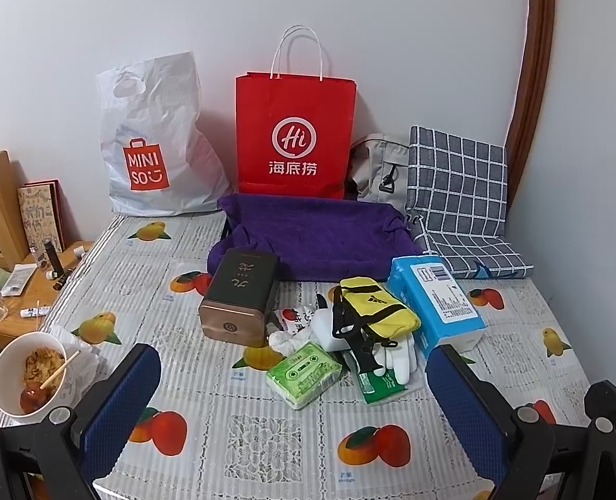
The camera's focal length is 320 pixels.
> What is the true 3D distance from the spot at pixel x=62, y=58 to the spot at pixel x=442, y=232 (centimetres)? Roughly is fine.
Approximately 100 centimetres
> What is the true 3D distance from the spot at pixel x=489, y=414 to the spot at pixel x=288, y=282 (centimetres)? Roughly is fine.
Approximately 44 centimetres
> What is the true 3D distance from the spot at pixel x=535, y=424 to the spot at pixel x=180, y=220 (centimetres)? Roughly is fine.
Approximately 64 centimetres
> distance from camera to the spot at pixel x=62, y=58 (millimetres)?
Approximately 504 millimetres
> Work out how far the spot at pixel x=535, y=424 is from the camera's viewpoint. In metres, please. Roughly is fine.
Approximately 0.06 metres
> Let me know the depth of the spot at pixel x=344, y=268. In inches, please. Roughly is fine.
Approximately 19 inches
